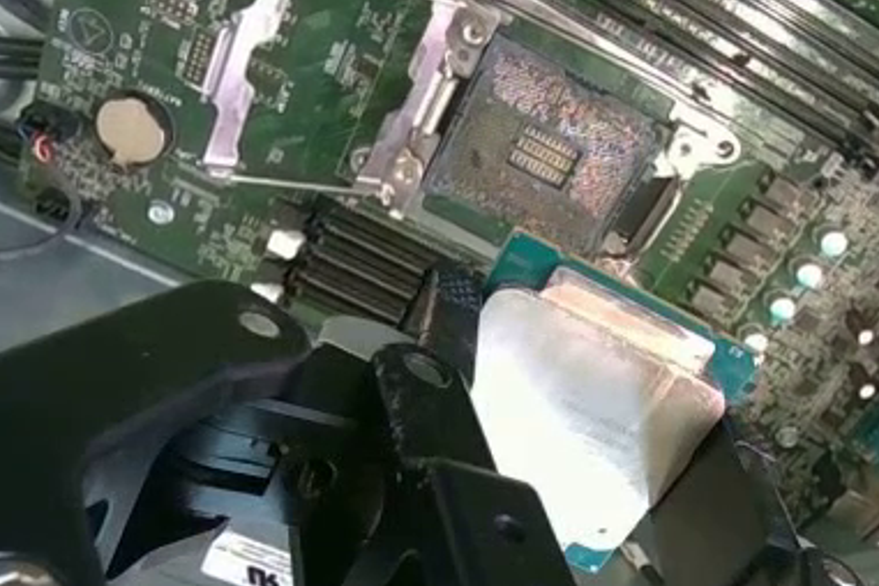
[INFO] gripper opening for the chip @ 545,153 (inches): 2.3
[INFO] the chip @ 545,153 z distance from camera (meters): 0.275
